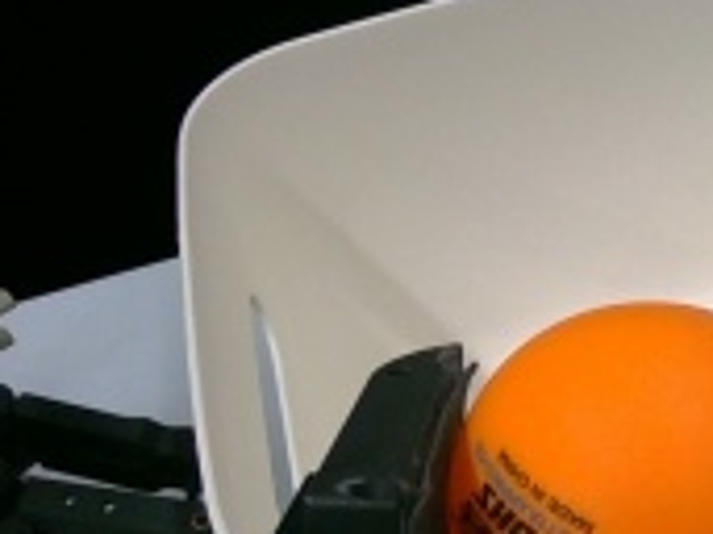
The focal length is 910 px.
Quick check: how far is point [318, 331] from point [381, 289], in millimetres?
41 mm.

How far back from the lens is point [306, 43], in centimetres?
26.0 cm.

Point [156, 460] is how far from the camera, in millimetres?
249 mm.

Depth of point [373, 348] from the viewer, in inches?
12.7 in.

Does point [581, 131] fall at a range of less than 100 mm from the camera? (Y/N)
N.

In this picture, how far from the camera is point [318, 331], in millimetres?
287 mm.

